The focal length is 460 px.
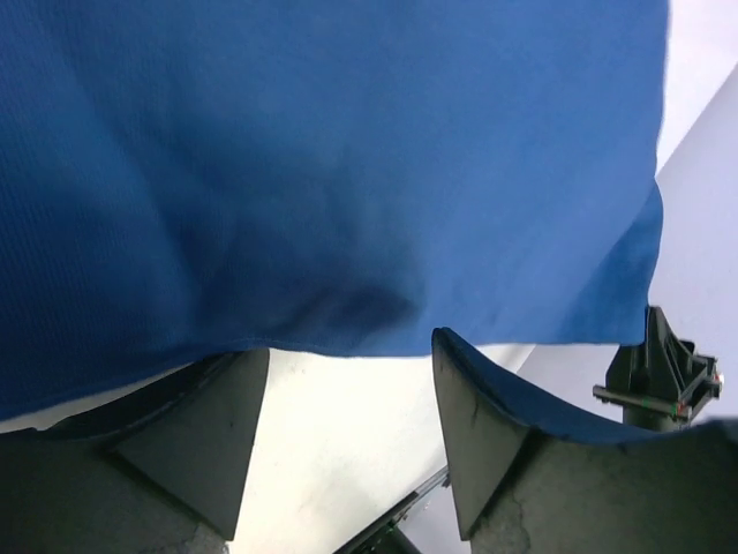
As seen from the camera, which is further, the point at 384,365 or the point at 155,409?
the point at 384,365

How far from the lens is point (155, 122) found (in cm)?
7.7

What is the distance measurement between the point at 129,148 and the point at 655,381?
17.51 inches

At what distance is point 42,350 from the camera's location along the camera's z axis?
0.083 m

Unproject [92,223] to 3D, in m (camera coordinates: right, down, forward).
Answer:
(-0.047, -0.010, 0.077)

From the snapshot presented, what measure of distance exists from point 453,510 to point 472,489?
837 mm

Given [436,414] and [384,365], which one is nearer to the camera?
[384,365]

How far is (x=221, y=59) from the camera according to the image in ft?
0.255

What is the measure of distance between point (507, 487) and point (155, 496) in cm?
5.5

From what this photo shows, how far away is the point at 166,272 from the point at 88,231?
0.019 meters

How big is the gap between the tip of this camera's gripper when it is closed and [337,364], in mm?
60

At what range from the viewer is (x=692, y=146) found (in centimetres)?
67.5

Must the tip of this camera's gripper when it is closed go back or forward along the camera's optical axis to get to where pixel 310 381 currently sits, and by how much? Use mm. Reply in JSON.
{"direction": "forward", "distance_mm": 46}

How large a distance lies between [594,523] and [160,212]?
0.278 feet

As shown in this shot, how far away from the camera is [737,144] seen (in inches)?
25.57

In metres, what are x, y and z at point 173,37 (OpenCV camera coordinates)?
(-0.031, -0.039, 0.071)

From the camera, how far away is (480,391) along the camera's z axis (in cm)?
9.0

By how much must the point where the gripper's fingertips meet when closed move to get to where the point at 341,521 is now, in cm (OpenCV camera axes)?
(-1.8, 20.1, 26.2)

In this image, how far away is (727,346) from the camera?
64.0 centimetres

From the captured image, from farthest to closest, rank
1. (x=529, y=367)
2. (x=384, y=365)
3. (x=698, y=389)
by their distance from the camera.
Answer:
(x=529, y=367)
(x=698, y=389)
(x=384, y=365)

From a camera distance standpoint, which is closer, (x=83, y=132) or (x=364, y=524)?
(x=83, y=132)

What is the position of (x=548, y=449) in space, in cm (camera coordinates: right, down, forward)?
(2.2, 2.0, 5.4)

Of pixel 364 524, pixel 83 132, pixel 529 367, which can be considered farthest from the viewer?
pixel 529 367

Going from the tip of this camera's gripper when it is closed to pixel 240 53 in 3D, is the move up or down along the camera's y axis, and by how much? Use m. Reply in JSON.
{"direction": "up", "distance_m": 0.058}

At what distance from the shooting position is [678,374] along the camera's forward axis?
0.397 metres

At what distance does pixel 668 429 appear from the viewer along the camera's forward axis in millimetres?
391
